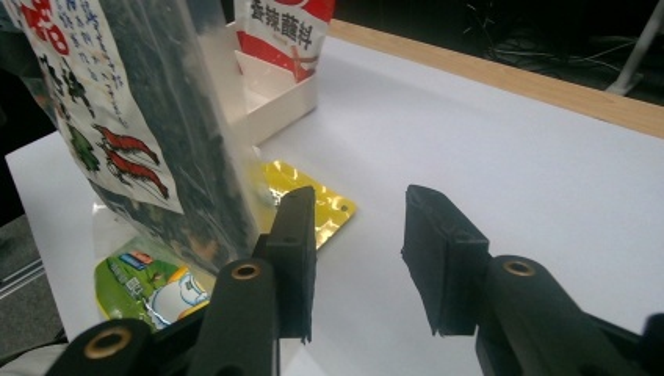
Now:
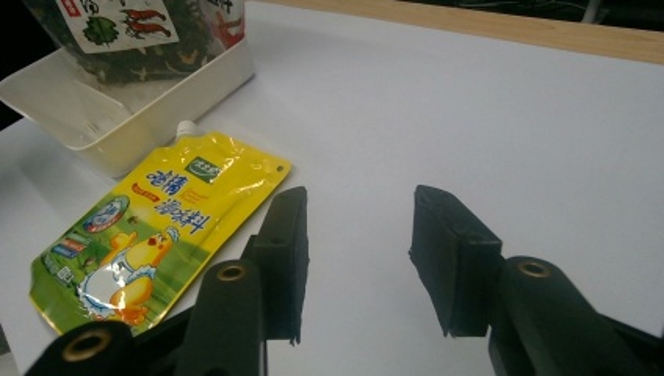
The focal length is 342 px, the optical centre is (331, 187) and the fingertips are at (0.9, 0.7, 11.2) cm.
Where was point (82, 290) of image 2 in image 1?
[150, 305]
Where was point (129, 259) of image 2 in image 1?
[197, 280]
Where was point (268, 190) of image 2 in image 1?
[333, 229]
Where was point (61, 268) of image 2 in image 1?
[130, 279]
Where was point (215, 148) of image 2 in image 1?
[279, 176]
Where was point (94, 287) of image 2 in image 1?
[162, 303]
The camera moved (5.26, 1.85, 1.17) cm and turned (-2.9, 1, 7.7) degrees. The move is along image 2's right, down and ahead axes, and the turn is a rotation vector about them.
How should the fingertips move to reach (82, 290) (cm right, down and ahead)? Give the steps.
Match in image 1: (150, 305)
Lens distortion: small
Corrected for the turn = (150, 305) rotated by (2.9, -1, -7.7) degrees = (162, 310)
Parallax in x = 162 - 82 = 80 px
Pixels from centre = 162 - 331 = -169 px
Depth = (focal length * move right - pixels from centre * move ahead) / parallax = (342 * 5.26 - (-169) * 1.17) / 80 = (1798.92 - (-197.73)) / 80 = 1996.65 / 80 = 25.0 cm
Right of the camera: about -18.5 cm
Down from the camera: about 7.6 cm
Offset = (right, down, depth) - fingertips = (-18.5, 7.6, 25.0) - (0.9, 0.7, 11.2) = (-19.4, 6.9, 13.8) cm
Between the fingers? no
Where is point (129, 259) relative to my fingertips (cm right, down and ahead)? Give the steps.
Match in image 1: (197, 280)
Lens distortion: small
Corrected for the turn = (197, 280) rotated by (2.9, -1, -7.7) degrees = (204, 280)
Parallax in x = 204 - 129 = 75 px
Pixels from centre = 204 - 331 = -127 px
Depth = (focal length * move right - pixels from centre * move ahead) / parallax = (342 * 5.26 - (-127) * 1.17) / 75 = (1798.92 - (-148.59)) / 75 = 1947.51 / 75 = 26.0 cm
Right of the camera = (x - centre x) * depth / focal length = (129 - 331) * 26.0 / 342 = -15.4 cm
Down from the camera = (y - centre y) * depth / focal length = (259 - 187) * 26.0 / 342 = 5.5 cm
Offset = (right, down, depth) - fingertips = (-15.4, 5.5, 26.0) - (0.9, 0.7, 11.2) = (-16.3, 4.8, 14.8) cm
Between the fingers? no
